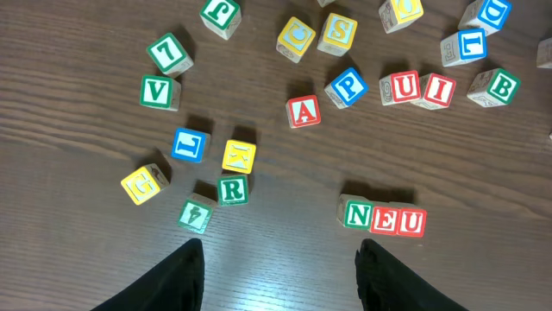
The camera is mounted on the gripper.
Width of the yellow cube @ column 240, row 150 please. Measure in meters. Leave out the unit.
0.031
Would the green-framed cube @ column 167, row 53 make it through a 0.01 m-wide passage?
no
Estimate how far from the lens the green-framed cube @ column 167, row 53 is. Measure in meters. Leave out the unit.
0.276
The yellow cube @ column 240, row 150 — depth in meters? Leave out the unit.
0.287
